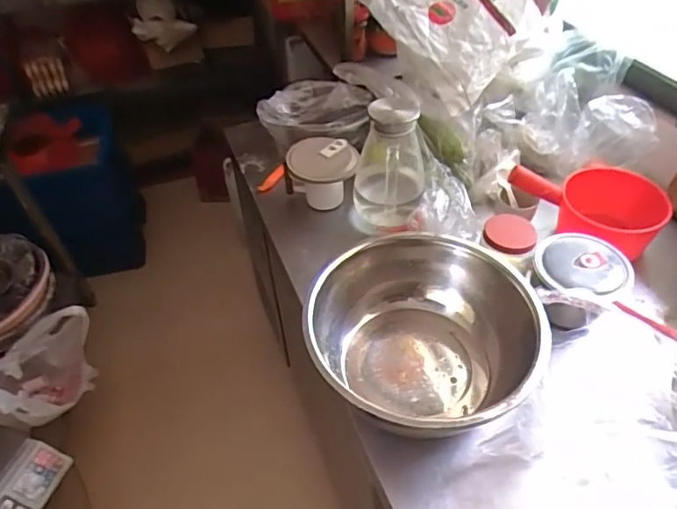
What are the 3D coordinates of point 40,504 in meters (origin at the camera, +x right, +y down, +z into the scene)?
(-0.730, 0.612, 1.281)

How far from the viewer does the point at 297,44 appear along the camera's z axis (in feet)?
6.222

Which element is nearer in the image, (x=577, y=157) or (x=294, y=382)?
(x=577, y=157)

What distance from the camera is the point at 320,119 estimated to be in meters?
1.170

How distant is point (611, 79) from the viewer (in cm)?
110.9

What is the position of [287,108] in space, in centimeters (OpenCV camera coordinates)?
(-11.6, -32.9, 117.7)

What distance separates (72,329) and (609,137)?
1.403 m

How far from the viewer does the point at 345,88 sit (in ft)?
4.100

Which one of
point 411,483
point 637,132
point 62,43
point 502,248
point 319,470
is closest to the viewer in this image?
point 411,483

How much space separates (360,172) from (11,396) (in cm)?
104.2

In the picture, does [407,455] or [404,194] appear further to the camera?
[404,194]

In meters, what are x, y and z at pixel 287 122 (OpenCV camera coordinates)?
(-0.114, -0.294, 1.166)

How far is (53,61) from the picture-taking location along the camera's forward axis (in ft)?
6.678

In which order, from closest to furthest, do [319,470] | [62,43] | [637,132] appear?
1. [637,132]
2. [319,470]
3. [62,43]

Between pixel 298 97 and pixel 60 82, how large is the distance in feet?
4.495

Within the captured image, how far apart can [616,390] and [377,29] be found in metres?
1.123

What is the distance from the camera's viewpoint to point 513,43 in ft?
3.509

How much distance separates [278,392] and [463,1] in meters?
1.188

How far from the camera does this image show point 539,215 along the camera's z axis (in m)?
1.004

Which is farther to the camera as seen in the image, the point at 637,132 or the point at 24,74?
the point at 24,74

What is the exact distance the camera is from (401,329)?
88.7cm

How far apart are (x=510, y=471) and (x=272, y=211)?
2.285 feet

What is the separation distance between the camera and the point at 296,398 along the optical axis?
156.7 cm
